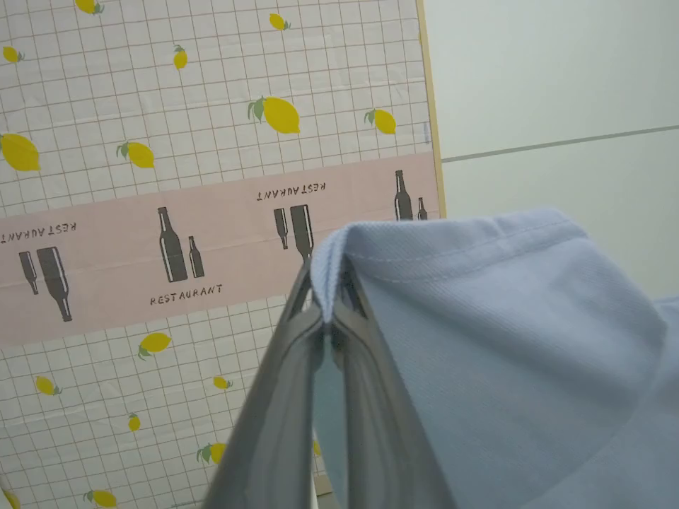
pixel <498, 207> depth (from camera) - 103 centimetres
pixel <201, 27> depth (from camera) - 71 centimetres
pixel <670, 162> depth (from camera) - 123 centimetres
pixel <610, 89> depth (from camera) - 110 centimetres
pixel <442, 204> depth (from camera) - 90 centimetres
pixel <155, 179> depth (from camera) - 73 centimetres
